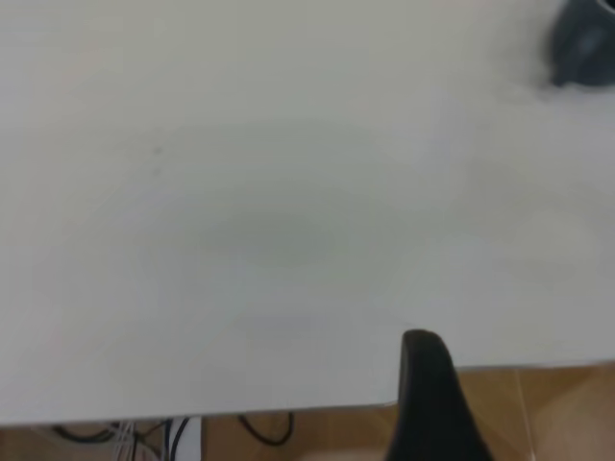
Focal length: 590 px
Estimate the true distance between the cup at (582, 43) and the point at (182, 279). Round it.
41 cm

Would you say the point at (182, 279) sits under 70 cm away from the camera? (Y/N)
Y

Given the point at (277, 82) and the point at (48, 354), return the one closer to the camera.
the point at (48, 354)

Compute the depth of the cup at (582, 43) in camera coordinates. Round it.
54 cm

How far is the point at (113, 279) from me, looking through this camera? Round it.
50 cm

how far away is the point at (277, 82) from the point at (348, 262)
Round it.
20 cm

